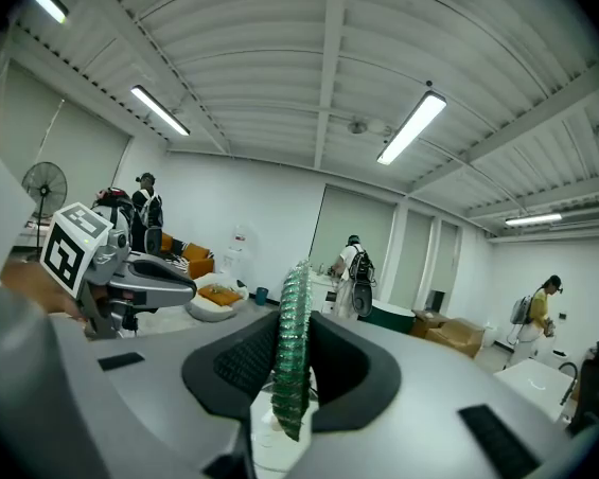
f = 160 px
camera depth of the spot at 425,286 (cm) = 275
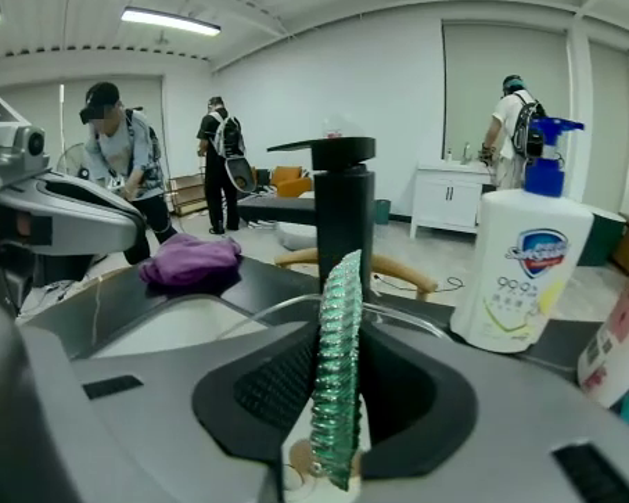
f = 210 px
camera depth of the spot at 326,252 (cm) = 19
